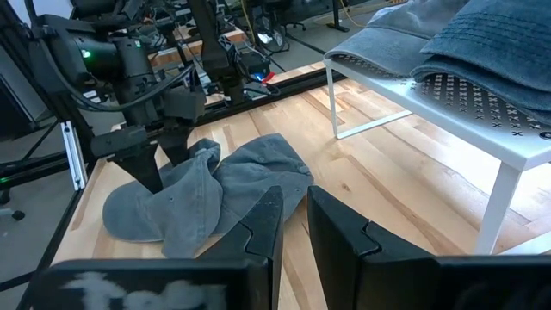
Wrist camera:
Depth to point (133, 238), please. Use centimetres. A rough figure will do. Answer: 41
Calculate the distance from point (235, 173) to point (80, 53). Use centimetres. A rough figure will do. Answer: 23
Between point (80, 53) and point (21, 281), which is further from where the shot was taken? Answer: point (21, 281)
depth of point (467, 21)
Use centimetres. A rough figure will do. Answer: 22
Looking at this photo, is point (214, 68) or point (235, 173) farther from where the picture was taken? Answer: point (214, 68)
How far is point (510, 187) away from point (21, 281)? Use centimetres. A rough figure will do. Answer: 217
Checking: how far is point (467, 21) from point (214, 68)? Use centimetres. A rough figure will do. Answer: 50
